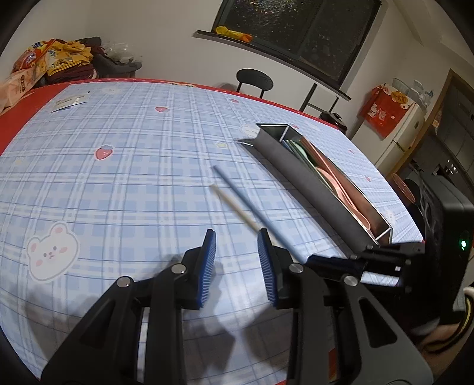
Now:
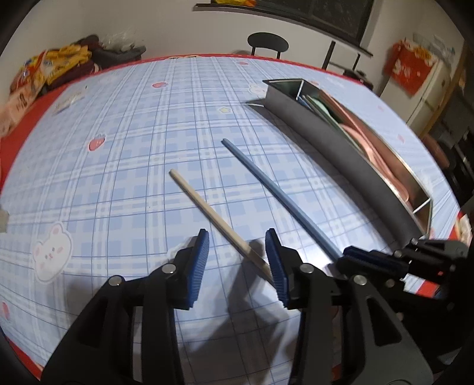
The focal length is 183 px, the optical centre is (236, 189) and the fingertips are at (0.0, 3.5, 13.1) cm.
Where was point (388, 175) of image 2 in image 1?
[354, 209]
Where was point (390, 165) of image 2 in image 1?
[355, 201]
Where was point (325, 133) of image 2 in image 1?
[303, 173]
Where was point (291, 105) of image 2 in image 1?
[277, 147]
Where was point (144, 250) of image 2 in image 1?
[157, 257]
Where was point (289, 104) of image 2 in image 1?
[276, 146]
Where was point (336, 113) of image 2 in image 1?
[313, 157]
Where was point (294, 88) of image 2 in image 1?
[279, 131]
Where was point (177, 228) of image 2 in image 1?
[187, 241]
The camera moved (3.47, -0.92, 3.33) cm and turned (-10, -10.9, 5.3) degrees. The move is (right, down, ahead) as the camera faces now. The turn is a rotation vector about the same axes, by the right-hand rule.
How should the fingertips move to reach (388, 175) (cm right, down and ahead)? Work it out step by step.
In image 1: (354, 209)
Lens distortion: too large to triangulate
Depth by eye ≈ 17.8 cm
Right of the camera ≈ 20.0 cm
Down from the camera ≈ -1.9 cm
Offset = (right, down, depth) − fingertips = (20.0, -1.9, 17.8) − (0.0, 3.5, 13.1) = (20.0, -5.4, 4.7) cm
Would the fingertips close on that exact spot? no
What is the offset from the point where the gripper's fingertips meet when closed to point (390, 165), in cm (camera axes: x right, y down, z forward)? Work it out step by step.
In image 1: (355, 201)
Lens distortion: too large to triangulate
Depth by eye ≈ 19.0 cm
Right of the camera ≈ 21.8 cm
Down from the camera ≈ -3.5 cm
Offset = (right, down, depth) − fingertips = (21.8, -3.5, 19.0) − (0.0, 3.5, 13.1) = (21.8, -7.0, 5.9) cm
Would the fingertips close on that exact spot? no
